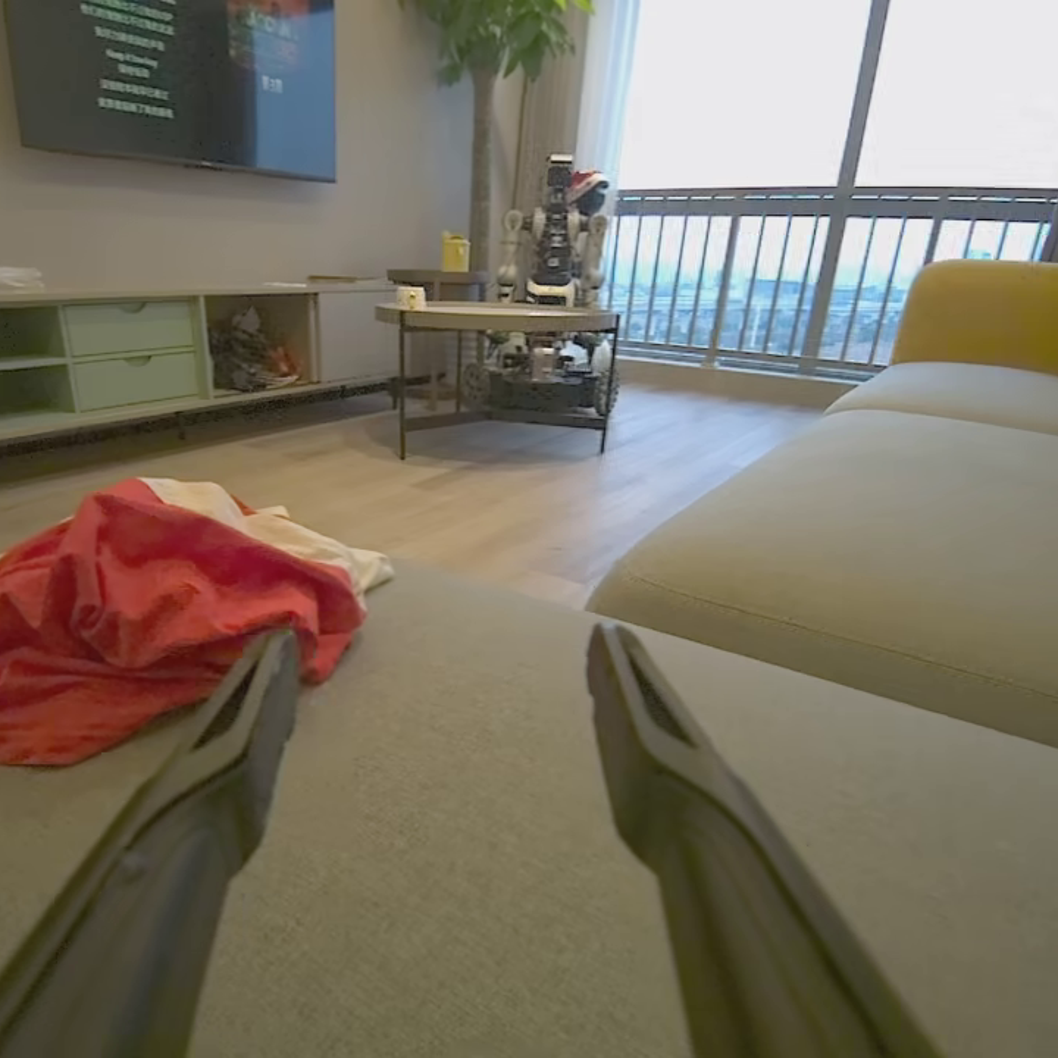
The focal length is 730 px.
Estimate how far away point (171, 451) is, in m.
2.448
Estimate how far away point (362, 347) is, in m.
2.895
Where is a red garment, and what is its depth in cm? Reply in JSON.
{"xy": [87, 637], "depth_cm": 36.2}
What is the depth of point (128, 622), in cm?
35.5
